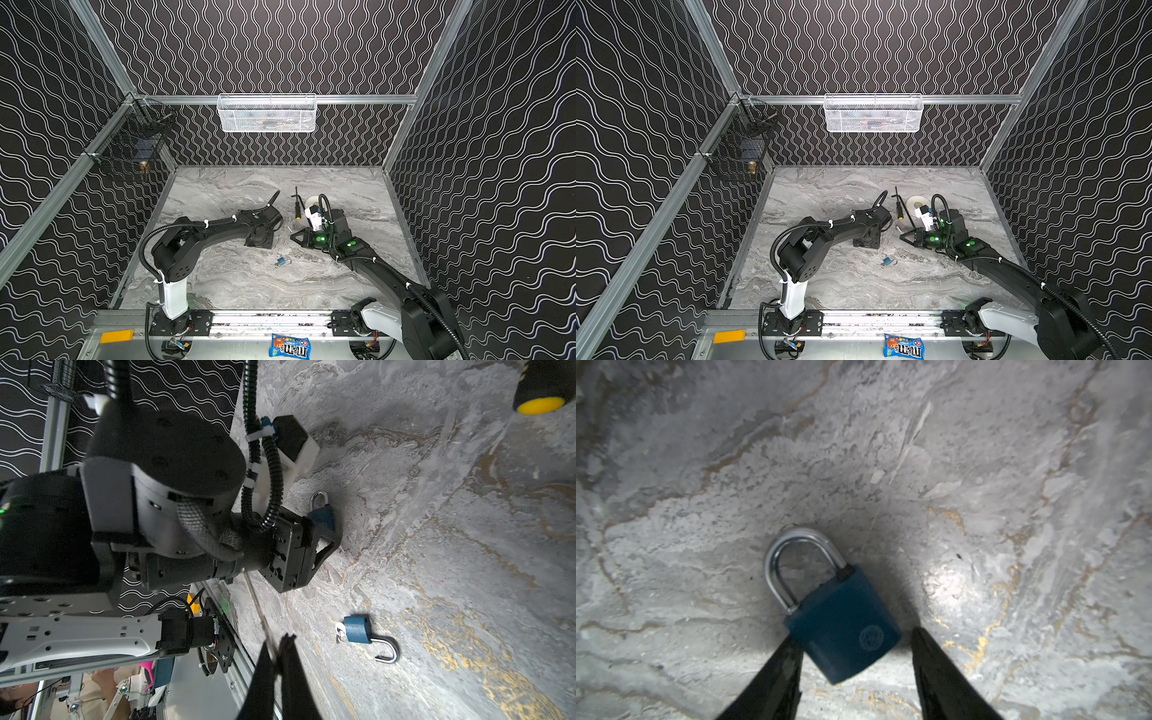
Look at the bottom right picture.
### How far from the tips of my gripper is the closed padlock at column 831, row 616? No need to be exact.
0.03 meters

